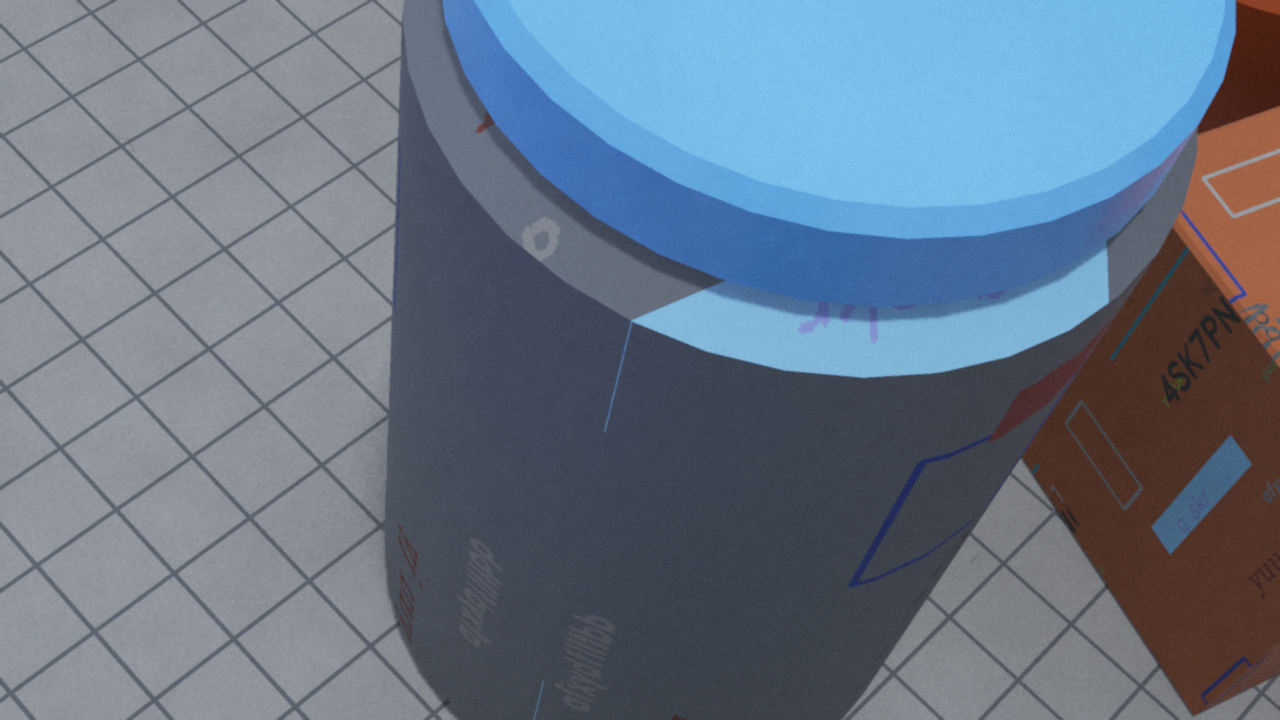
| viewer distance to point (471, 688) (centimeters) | 27 |
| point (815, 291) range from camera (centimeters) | 16 |
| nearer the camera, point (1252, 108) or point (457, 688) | point (457, 688) |
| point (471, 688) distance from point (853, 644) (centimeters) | 6 |
